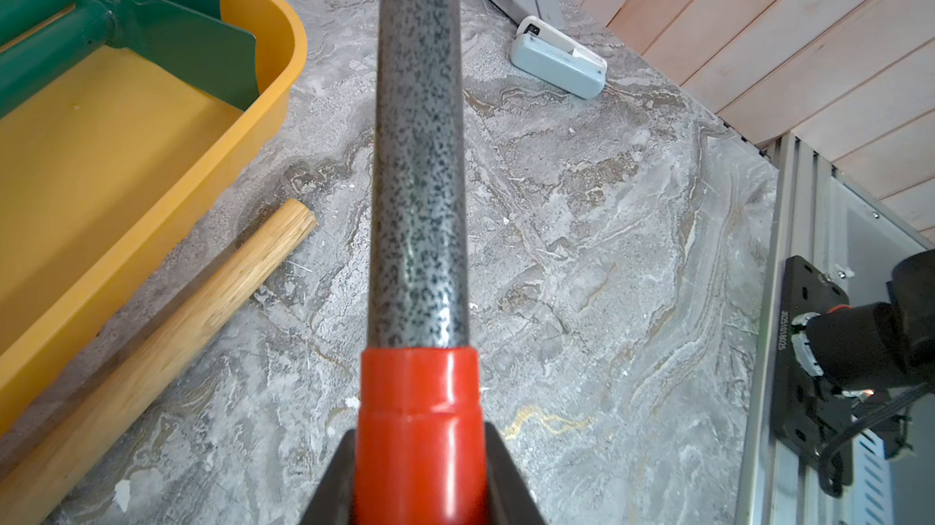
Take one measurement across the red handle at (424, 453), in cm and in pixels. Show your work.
True size ≈ 2.2 cm
Opposite edges: (357, 453), (485, 453)
Size in pixels = 485 − 357 = 128 px
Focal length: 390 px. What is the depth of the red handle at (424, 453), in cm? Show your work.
Distance from the camera = focal length × true size ÷ size in pixels = 390 × 2.2 ÷ 128 = 6.7 cm
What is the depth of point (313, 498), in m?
0.064
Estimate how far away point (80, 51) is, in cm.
24.7
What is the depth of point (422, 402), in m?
0.066
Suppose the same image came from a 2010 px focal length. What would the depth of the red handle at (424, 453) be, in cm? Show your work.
Distance from the camera = focal length × true size ÷ size in pixels = 2010 × 2.2 ÷ 128 = 34.5 cm
